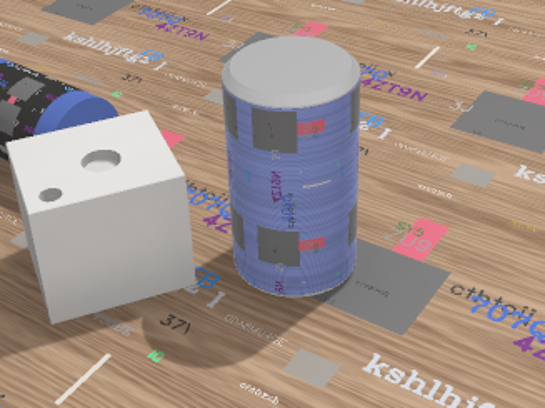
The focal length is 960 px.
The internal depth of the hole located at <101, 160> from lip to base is 0.6 centimeters.
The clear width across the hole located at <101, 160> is 2.1 centimeters.
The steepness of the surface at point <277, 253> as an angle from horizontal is 90°.
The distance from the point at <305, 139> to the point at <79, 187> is 11.5 centimeters.
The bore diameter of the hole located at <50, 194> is 1.2 centimeters.
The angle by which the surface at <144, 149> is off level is 0°.
